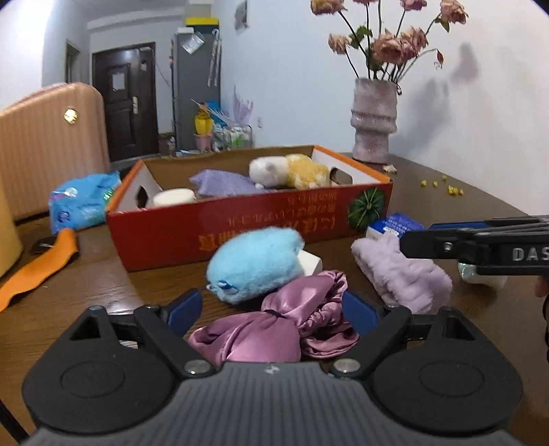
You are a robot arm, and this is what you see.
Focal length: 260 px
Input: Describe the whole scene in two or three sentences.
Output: A dark gripper reaches over a brown table towards a crumpled pink-purple cloth, with a fluffy blue item just behind it. A long red box holding several soft items stands further back, next to a vase of dusty pink flowers. A dark door and a pale wall are visible in the background.
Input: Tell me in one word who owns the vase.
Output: Unknown
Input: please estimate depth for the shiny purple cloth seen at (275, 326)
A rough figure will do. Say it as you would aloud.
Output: Fourteen centimetres.
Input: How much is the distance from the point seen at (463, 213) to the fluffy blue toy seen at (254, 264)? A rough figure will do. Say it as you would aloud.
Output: Forty-three centimetres.
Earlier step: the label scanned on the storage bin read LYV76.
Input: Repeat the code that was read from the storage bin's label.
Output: The code on the storage bin's label was LYV76.
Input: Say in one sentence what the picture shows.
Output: The picture shows a black gripper over a table with crumpled cloth, a fluffy blue item, a red box of soft things and a vase of flowers.
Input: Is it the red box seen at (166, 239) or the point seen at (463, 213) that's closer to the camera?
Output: The red box.
